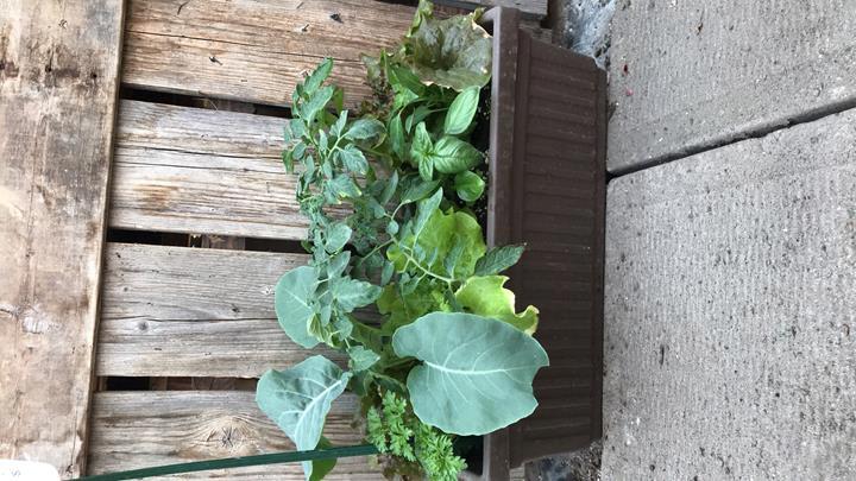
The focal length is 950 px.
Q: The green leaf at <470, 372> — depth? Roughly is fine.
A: 979 mm or so.
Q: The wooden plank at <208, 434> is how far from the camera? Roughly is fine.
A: I'd estimate 1163 mm.
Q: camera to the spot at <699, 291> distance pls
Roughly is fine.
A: I'd estimate 1044 mm.
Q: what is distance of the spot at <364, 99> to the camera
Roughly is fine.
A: It's roughly 1245 mm from the lens.
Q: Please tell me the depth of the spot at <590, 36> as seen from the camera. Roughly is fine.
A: Its depth is about 1270 mm.
